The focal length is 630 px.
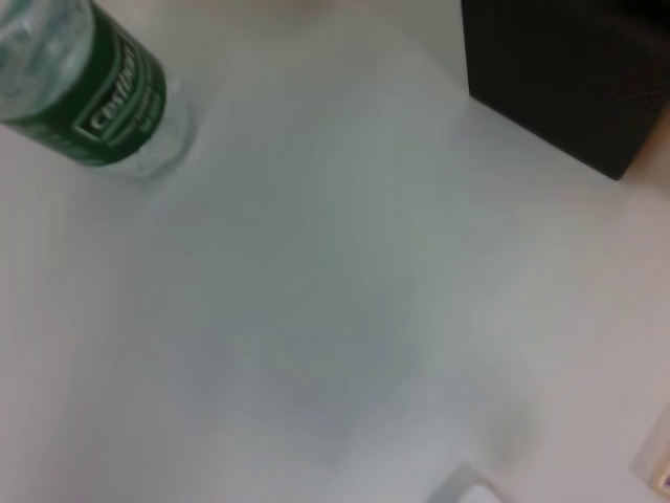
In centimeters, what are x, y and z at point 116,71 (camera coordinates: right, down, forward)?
(-8.6, -6.9, 24.4)

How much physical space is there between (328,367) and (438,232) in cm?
7.3

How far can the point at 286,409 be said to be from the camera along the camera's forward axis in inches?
10.47

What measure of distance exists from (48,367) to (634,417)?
25.1 cm

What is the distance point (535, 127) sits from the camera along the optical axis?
0.845ft

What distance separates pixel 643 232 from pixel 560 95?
0.221 feet

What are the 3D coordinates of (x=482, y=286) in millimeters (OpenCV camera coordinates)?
(57, 14, 257)

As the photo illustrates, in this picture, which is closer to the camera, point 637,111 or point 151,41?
point 637,111

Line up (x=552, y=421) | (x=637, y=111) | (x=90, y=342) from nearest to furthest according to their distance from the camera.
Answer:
(x=637, y=111) → (x=552, y=421) → (x=90, y=342)

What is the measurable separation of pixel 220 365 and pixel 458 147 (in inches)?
5.49

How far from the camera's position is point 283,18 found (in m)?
0.31

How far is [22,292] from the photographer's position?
0.31m

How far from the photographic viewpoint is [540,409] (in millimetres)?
243

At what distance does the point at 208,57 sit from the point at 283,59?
3.8 centimetres

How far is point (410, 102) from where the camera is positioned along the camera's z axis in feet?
0.92

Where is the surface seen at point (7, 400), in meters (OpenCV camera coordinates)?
(-0.155, 0.069, 0.298)

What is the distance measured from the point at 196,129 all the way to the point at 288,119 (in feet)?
0.15

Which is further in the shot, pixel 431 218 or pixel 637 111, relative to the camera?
pixel 431 218

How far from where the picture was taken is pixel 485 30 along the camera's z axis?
214 millimetres

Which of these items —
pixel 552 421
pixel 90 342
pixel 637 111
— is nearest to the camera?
pixel 637 111

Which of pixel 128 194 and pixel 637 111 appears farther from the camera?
pixel 128 194

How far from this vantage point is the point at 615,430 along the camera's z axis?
23.6cm

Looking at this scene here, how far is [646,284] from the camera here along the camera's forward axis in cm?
24.3
